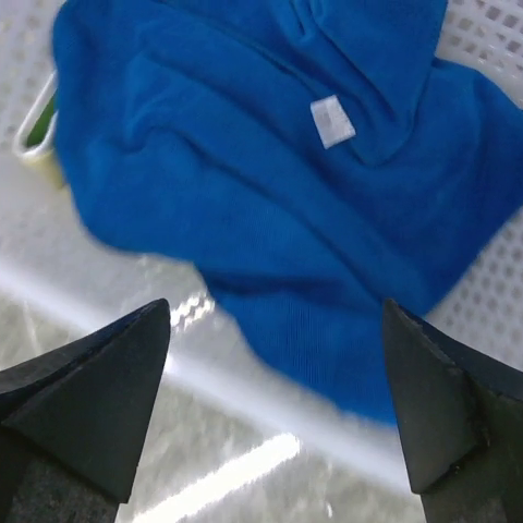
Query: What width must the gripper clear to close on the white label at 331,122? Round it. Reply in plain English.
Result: To fit around the white label at 331,122, the fingers should spread 2 cm.
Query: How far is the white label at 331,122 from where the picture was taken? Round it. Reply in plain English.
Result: The white label at 331,122 is at a depth of 25 cm.
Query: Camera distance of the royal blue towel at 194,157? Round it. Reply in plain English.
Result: The royal blue towel at 194,157 sits 23 cm from the camera.
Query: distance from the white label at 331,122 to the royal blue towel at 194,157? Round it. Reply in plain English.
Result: distance from the white label at 331,122 to the royal blue towel at 194,157 is roughly 8 cm
